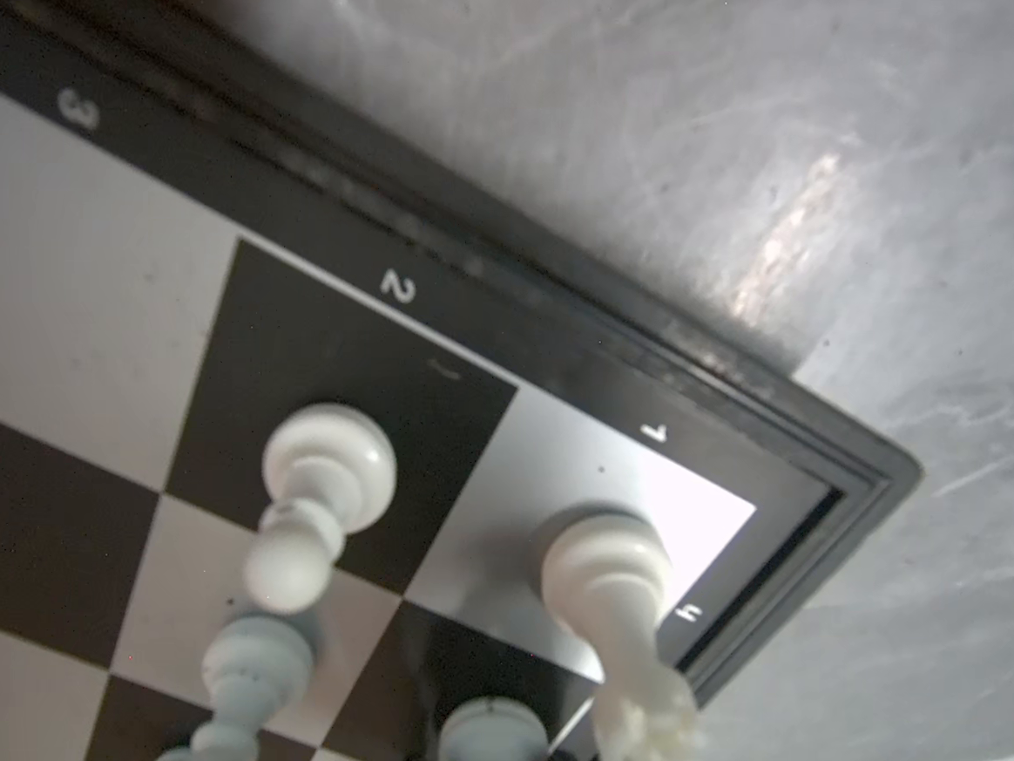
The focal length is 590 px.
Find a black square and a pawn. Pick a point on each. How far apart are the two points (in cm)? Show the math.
Black square: at (298, 344), depth ≈ 7.0 cm
Pawn: at (327, 460), depth ≈ 6.7 cm
Gap in the image plane ≈ 1.4 cm
Depth gap = 7.0 - 6.7 = 0.3 cm
Distance = √(gap in the image plane² + depth gap²) = √(1.4² + 0.3²) = 1.4 cm
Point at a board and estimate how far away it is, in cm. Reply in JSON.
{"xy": [19, 297], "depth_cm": 6.8}
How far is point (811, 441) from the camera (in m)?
0.073
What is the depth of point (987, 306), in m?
0.086
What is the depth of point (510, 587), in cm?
8.6
